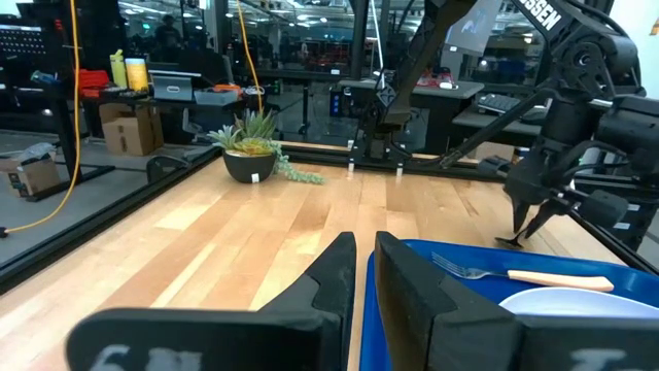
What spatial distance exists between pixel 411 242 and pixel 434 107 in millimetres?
850

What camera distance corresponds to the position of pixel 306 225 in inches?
20.30

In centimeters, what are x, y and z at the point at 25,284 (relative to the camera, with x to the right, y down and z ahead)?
(-32.7, 10.3, 35.1)

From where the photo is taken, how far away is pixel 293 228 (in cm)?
50.3

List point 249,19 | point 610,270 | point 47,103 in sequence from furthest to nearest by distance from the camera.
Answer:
point 249,19
point 47,103
point 610,270

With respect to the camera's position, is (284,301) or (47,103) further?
(47,103)

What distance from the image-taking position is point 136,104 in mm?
1912

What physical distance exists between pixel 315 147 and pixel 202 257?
459 mm

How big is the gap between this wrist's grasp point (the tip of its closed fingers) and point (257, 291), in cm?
29.0

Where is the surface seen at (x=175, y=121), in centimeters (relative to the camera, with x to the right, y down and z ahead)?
(-155.8, -66.7, 329.5)

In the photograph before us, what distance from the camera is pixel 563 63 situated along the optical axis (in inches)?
16.11

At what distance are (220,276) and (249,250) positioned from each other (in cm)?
6.1

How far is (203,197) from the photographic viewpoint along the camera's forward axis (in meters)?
0.582

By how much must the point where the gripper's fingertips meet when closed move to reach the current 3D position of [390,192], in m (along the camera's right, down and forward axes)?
(0.105, -0.011, 0.551)

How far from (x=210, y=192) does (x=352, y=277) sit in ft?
1.883

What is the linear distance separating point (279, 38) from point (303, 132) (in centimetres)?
100.4

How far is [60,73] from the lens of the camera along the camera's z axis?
1913 millimetres

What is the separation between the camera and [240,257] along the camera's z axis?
0.425 m

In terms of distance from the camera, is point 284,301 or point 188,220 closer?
point 284,301

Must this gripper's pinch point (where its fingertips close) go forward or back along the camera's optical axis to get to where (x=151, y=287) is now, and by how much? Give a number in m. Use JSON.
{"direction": "forward", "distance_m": 0.252}

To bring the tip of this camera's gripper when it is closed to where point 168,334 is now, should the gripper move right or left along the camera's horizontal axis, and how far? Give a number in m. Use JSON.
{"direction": "left", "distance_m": 0.028}

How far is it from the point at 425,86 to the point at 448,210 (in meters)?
0.786

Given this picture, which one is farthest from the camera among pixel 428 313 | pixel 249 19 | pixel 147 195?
pixel 249 19

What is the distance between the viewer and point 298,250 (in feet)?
1.465

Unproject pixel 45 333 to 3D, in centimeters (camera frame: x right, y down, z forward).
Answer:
(-25.8, 13.0, 29.7)

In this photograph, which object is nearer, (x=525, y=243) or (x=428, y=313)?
(x=428, y=313)

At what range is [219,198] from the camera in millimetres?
582
